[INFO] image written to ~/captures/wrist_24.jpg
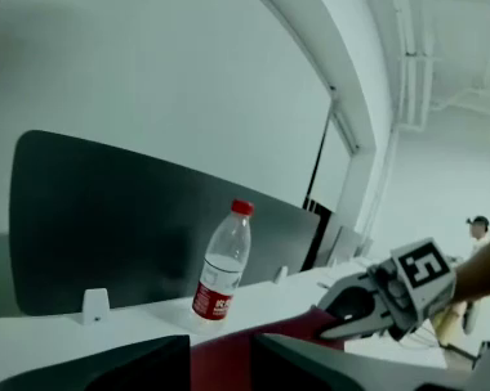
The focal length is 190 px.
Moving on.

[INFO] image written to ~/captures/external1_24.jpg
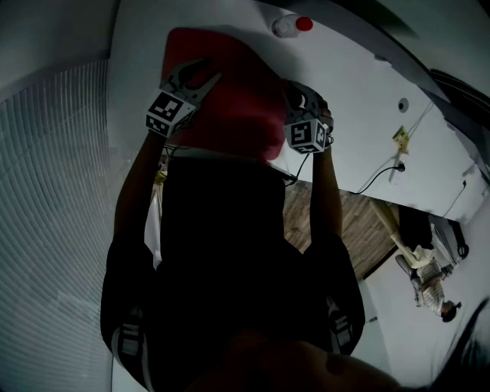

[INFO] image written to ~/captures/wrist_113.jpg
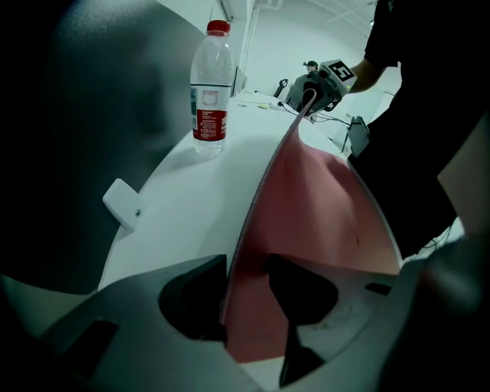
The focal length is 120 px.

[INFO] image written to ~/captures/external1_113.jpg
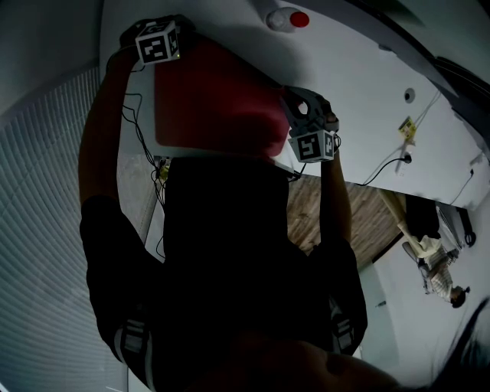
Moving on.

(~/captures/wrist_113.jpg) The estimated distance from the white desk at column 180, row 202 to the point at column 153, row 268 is 82 mm.
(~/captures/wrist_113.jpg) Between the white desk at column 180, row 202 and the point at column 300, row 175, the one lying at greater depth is the point at column 300, row 175.
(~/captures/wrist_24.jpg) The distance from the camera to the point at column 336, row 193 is 1587 mm.
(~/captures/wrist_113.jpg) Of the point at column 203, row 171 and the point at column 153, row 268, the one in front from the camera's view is the point at column 153, row 268.
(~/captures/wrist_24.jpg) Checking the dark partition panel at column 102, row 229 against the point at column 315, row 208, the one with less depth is the dark partition panel at column 102, row 229.
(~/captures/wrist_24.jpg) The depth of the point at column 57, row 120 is 261 mm.
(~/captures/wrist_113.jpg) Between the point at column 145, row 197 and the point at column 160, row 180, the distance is 35 mm.
